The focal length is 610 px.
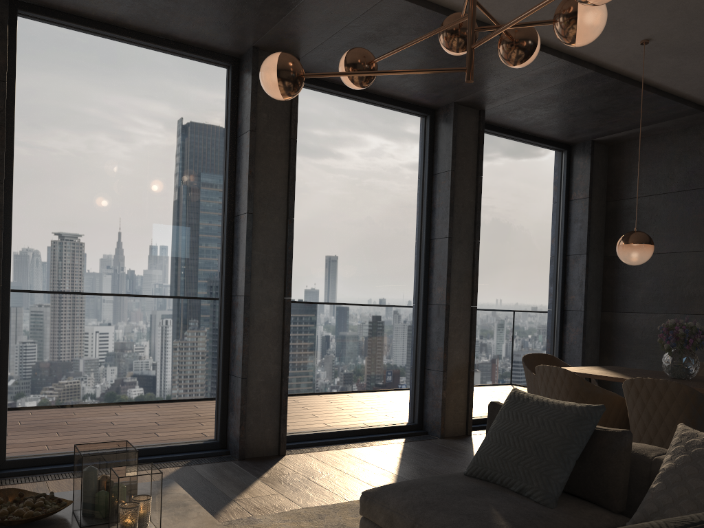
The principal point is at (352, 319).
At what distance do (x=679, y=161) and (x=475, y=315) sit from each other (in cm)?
257

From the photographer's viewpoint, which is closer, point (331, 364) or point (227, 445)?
point (227, 445)

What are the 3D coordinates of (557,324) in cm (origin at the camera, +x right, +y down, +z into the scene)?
(225, 6, 665)

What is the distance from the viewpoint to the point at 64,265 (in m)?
4.05

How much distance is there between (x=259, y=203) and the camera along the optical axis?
4.48 metres

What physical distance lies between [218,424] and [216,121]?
90.3 inches

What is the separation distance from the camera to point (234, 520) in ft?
10.3

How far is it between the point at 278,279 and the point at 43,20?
2270 millimetres

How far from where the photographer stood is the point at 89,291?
4.14m

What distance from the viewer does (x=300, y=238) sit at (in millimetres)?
4970

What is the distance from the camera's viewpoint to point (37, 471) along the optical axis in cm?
390

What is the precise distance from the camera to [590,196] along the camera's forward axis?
6.43 meters

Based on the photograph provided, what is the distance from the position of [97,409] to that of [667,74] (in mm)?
4948

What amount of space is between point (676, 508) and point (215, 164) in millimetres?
3744

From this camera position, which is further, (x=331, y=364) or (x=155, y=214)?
(x=331, y=364)

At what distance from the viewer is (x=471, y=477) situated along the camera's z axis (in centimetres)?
282

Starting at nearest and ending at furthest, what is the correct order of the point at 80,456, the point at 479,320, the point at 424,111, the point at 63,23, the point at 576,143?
the point at 80,456, the point at 63,23, the point at 424,111, the point at 479,320, the point at 576,143

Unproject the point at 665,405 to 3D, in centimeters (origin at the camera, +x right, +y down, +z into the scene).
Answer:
(163, 44, 315)

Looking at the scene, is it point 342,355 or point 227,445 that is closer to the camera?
point 227,445

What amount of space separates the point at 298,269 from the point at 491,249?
7.14 feet

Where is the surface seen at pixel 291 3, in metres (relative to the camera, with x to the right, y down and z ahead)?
(-0.37, -1.95, 3.74)

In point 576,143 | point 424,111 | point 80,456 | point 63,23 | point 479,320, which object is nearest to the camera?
point 80,456

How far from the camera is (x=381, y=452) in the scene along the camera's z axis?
15.9ft
